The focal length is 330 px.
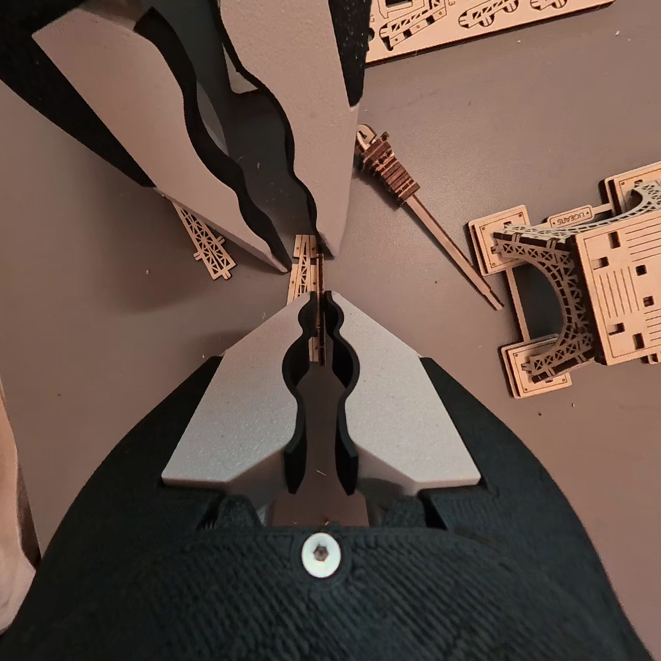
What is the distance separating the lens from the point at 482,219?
0.480ft

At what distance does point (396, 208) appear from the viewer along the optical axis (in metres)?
0.15

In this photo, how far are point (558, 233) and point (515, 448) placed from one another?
9.6cm

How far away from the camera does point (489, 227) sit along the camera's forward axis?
144 millimetres

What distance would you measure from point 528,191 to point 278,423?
14.8cm

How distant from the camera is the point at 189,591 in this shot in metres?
0.05

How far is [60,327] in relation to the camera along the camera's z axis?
0.17m

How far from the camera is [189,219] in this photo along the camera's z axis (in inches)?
6.03

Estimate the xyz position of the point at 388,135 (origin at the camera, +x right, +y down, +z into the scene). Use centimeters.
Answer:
(2.3, -8.0, 13.5)

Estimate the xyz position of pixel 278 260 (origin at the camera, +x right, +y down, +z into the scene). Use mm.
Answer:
(-23, -31, 143)

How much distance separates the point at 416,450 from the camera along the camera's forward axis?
0.07 metres

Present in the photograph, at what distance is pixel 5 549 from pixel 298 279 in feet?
0.86

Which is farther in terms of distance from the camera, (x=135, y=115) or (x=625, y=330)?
(x=625, y=330)

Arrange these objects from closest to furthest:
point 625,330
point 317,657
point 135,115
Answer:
point 317,657 < point 135,115 < point 625,330

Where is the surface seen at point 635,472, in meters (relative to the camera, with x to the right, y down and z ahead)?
(0.141, 0.065, 0.160)

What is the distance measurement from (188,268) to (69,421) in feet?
0.34

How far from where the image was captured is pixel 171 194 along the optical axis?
0.11m

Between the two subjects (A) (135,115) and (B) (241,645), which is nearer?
(B) (241,645)

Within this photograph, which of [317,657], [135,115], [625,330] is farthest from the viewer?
[625,330]

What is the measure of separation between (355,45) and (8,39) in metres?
0.08

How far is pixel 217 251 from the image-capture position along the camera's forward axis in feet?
0.51

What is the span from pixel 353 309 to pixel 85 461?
16.6 cm
